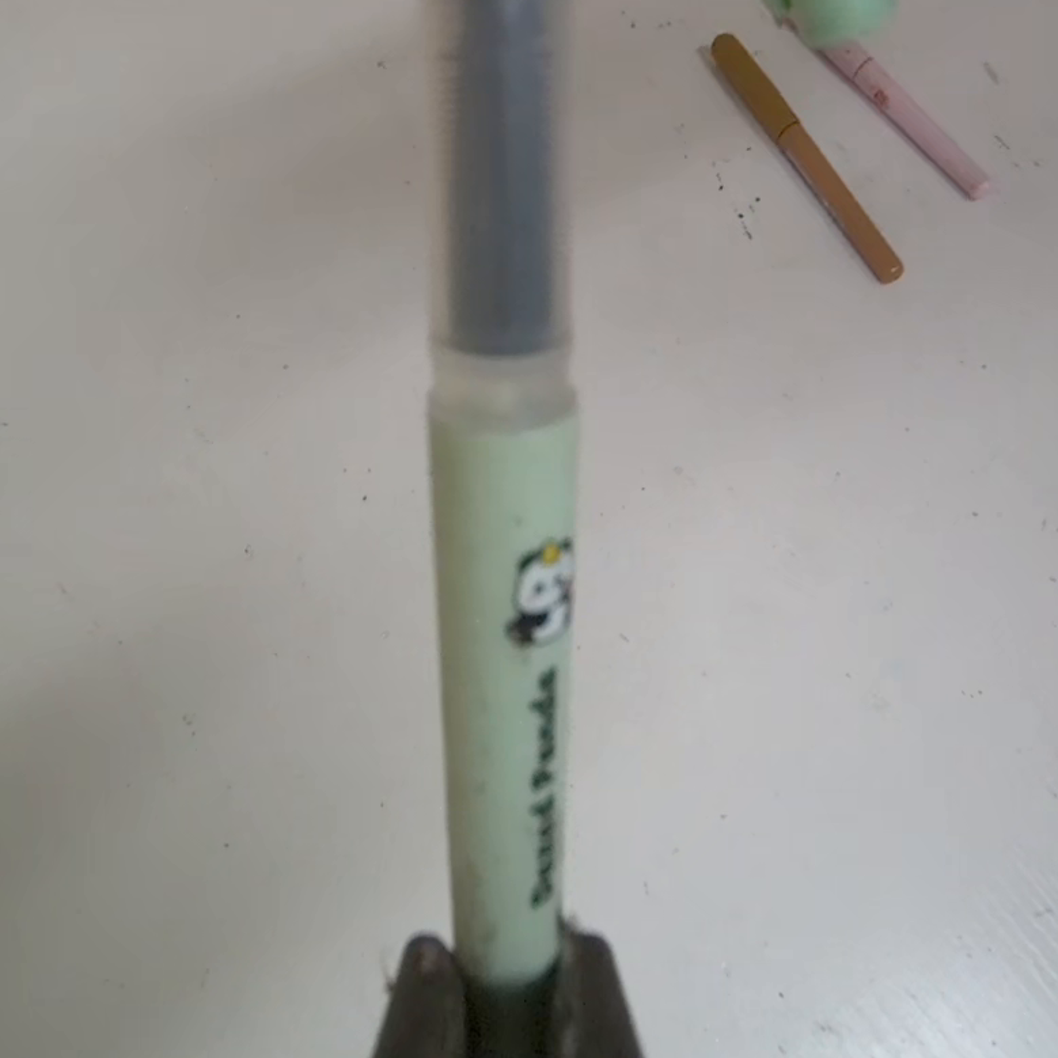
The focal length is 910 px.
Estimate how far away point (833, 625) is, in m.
0.309
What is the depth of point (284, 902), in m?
0.259
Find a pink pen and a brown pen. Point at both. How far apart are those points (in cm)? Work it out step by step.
Pink pen: at (859, 75), depth ≈ 42.6 cm
Brown pen: at (732, 57), depth ≈ 41.7 cm
Gap across the image ≈ 6.2 cm
Depth gap = 42.6 − 41.7 = 0.9 cm
Total distance = √(gap across the image² + depth gap²) = √(6.2² + 0.9²) = 6.3 cm
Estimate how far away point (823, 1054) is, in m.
0.254
